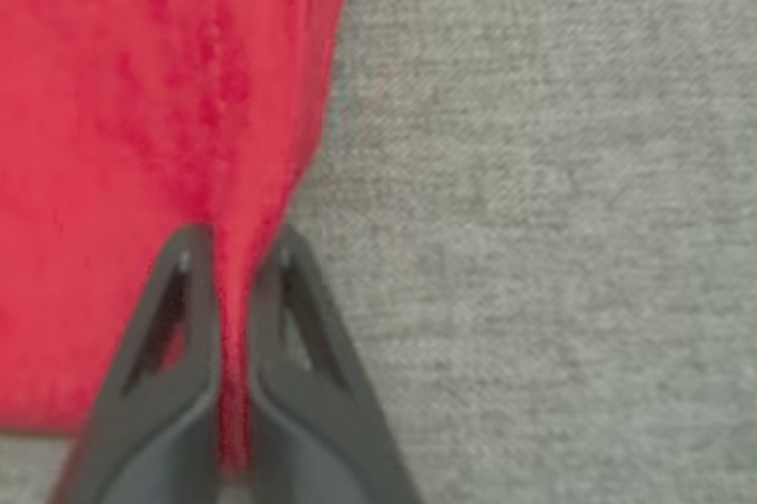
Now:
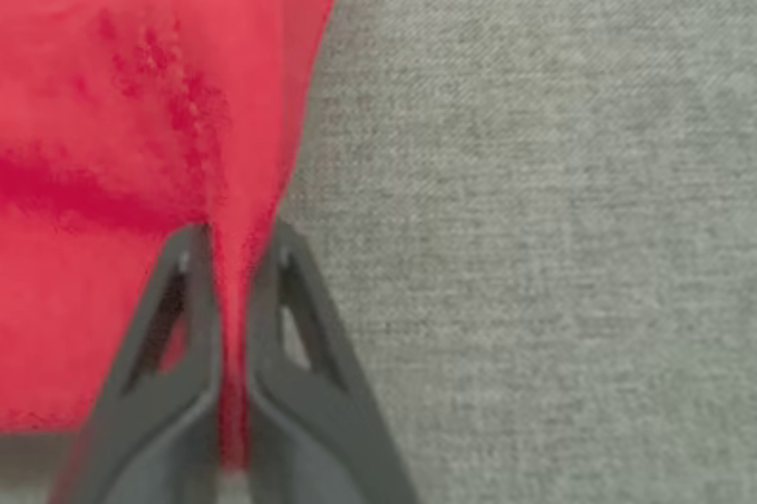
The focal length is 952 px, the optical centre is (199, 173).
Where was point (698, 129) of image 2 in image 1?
out of view
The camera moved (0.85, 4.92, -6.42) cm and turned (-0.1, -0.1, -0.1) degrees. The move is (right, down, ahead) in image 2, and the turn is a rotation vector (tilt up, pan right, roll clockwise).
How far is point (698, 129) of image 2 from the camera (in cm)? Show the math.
Same point in image 1: out of view, so can't triangulate
Depth ~ 13.9 cm
